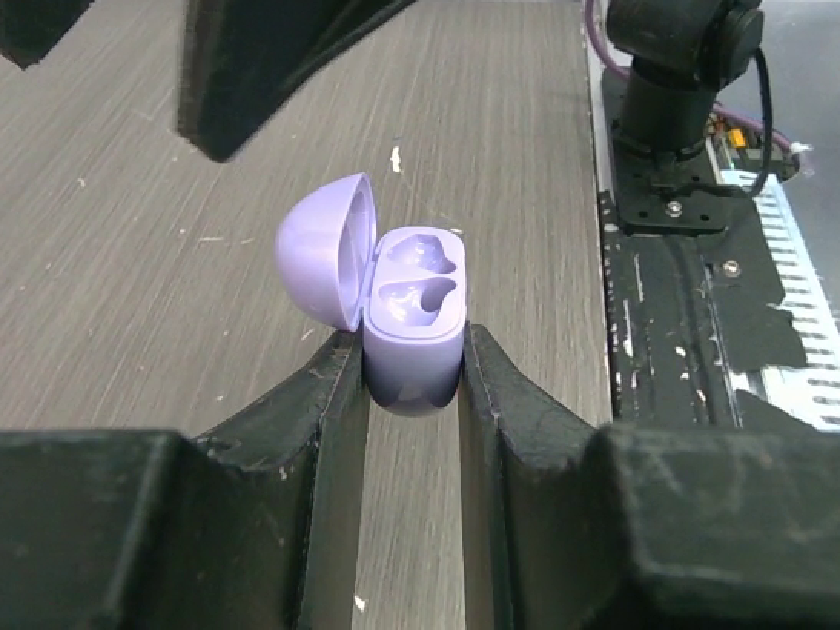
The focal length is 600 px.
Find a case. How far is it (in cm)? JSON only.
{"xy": [395, 285], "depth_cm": 12.7}
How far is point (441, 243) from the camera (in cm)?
14.0
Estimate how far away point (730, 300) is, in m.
0.359
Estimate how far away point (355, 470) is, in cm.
11.3
